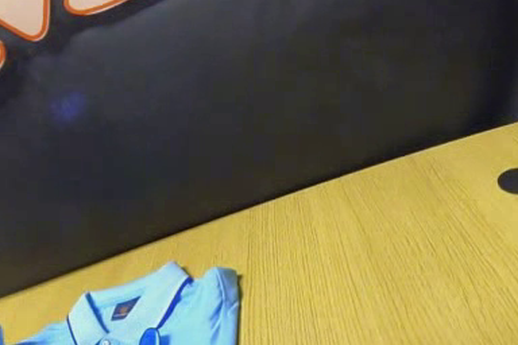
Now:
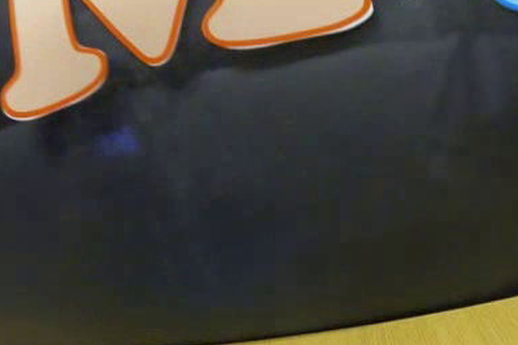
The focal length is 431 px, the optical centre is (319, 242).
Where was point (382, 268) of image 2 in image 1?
[250, 157]
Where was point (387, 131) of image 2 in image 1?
[221, 46]
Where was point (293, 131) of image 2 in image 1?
[148, 63]
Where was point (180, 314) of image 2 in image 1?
[105, 226]
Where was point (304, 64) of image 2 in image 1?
[144, 11]
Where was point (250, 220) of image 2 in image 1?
[134, 137]
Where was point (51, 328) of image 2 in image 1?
[15, 263]
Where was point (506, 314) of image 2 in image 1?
[369, 181]
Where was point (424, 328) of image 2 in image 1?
[298, 202]
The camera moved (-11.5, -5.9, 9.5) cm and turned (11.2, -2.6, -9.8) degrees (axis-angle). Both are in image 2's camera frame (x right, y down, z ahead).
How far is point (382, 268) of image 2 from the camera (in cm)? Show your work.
Match in image 1: (250, 157)
Lens distortion: too large to triangulate
Depth ≈ 44.7 cm
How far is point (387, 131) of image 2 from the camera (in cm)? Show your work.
Match in image 1: (221, 46)
Lens distortion: too large to triangulate
Depth ≈ 37.8 cm
